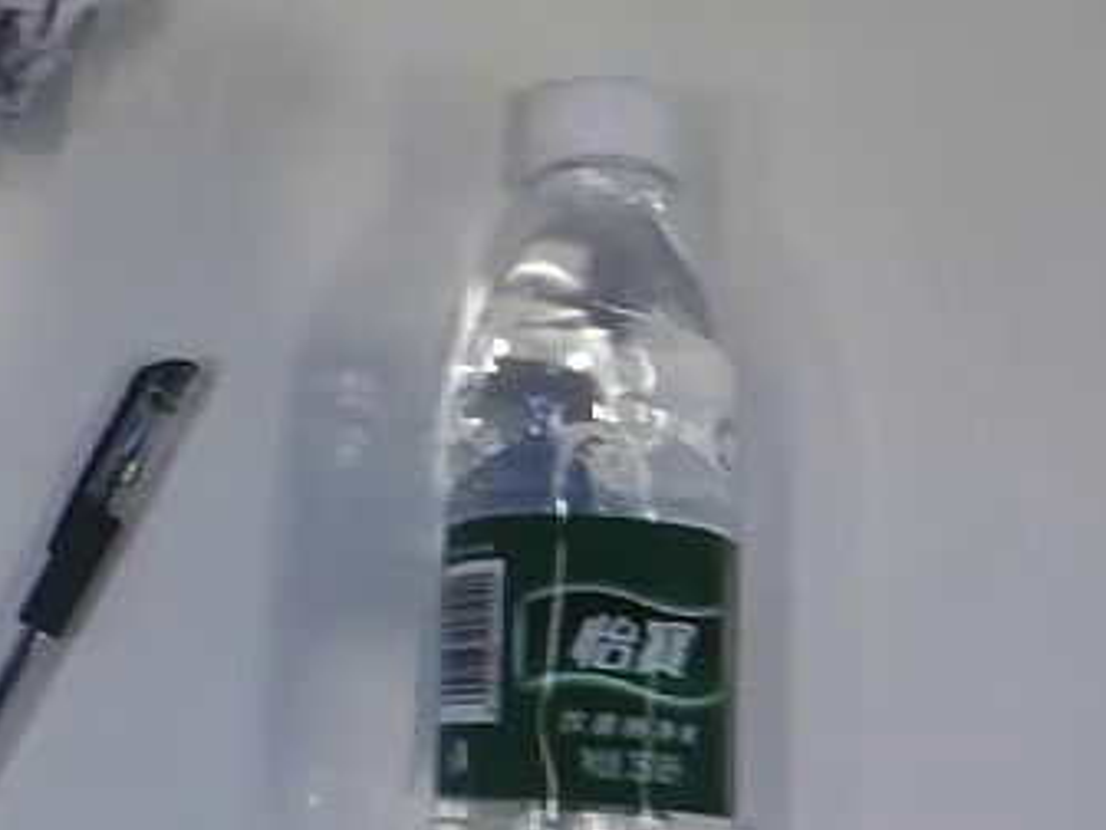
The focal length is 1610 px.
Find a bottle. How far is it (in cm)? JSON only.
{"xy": [590, 406], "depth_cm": 31.4}
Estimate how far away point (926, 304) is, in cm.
37.0
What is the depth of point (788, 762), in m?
0.352
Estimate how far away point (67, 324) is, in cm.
36.8
